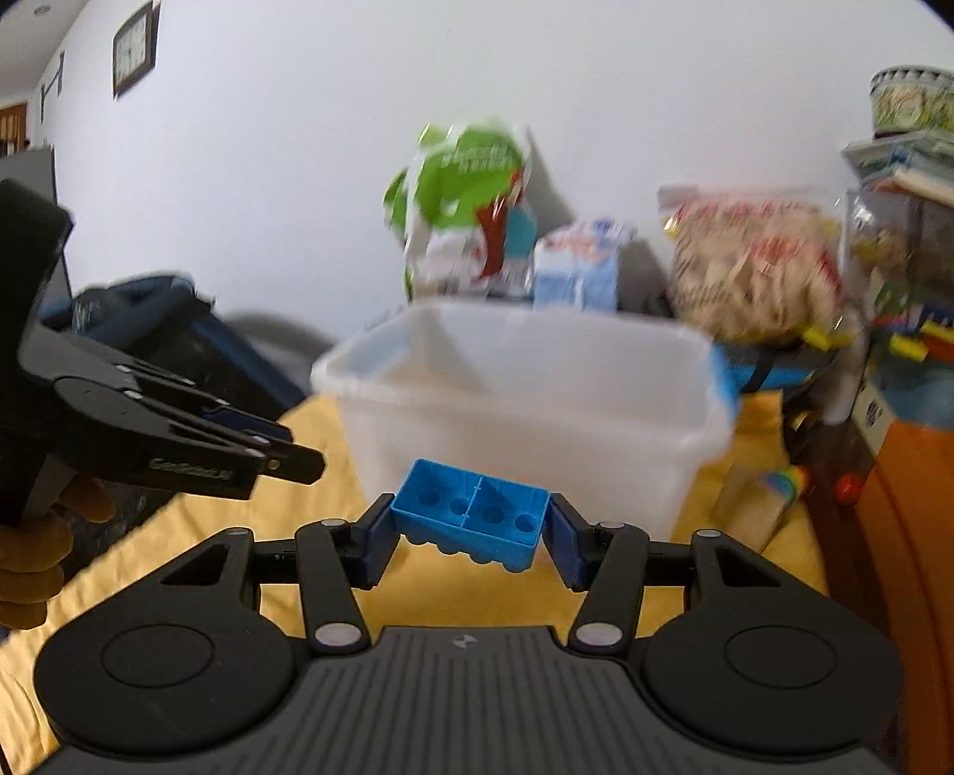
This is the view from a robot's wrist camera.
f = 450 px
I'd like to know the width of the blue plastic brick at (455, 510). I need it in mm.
Maybe 24 mm.
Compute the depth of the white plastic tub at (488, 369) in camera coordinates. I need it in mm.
That's 431 mm.
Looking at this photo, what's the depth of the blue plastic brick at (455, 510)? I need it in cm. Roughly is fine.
It's roughly 13 cm from the lens.
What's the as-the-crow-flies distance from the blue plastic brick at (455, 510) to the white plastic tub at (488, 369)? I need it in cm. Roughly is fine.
Approximately 31 cm.
